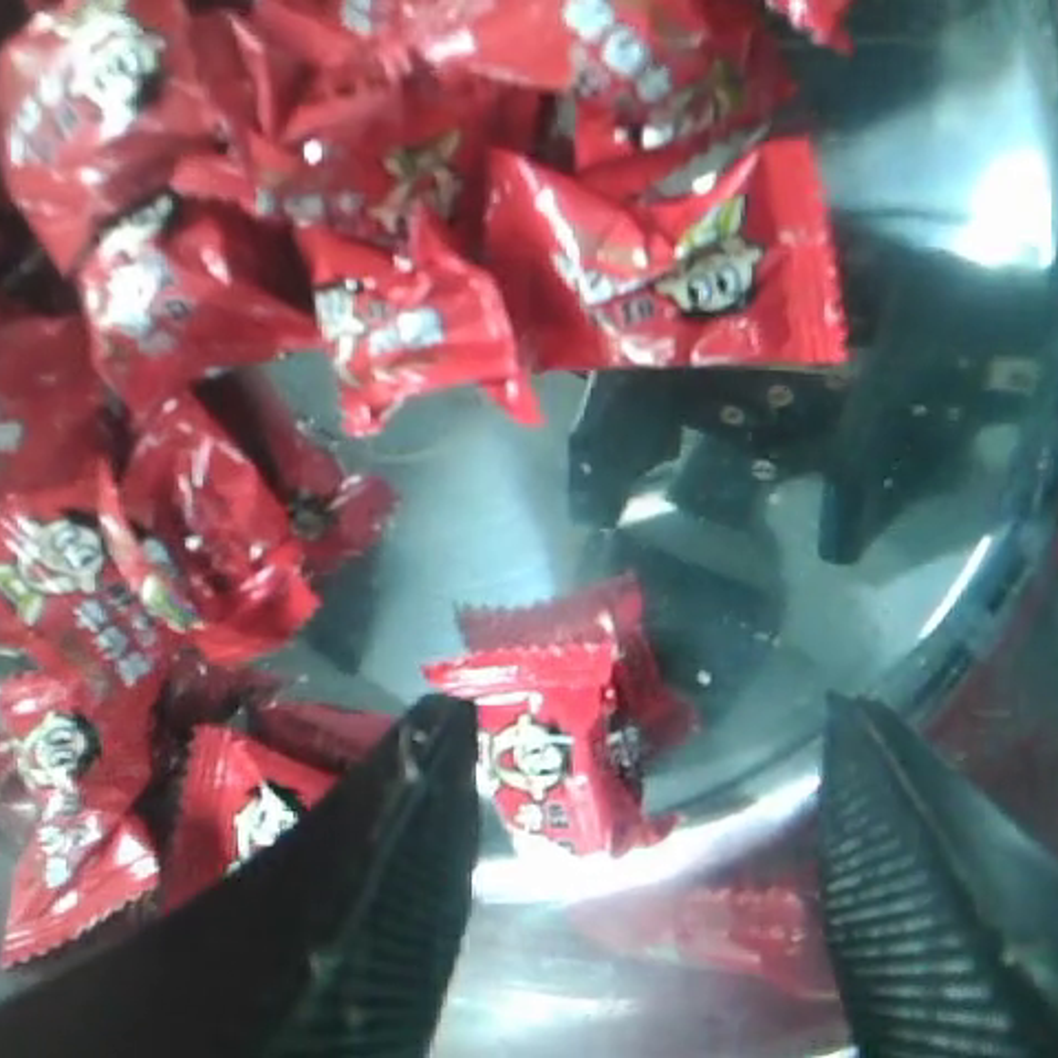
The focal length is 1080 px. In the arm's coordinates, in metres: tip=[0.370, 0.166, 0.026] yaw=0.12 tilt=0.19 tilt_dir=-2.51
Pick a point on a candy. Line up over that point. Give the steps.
Candy: pixel (87, 865)
Spot straight below the gripper: (701, 584)
Error right in the picture: about -0.087 m
Error up in the picture: about -0.044 m
Picture right, in the arm's axes = (cos(yaw), sin(yaw)) = (cos(0.12), sin(0.12)) = (0.993, 0.120)
Picture up, in the arm's axes = (-sin(yaw), cos(yaw)) = (-0.120, 0.993)
Move = error right * picture right + error up * picture up = -0.087 * (0.993, 0.120) + (-0.044) * (-0.120, 0.993) = (-0.081, -0.054) m
New position = tip + move = (0.370, 0.166) + (-0.081, -0.054) = (0.289, 0.112) m
Length of the move = sqrt((-0.081)^2 + (-0.054)^2) = 0.097 m
Lined up before moving (within 0.02 m)? 0.097 >= 0.02, so no
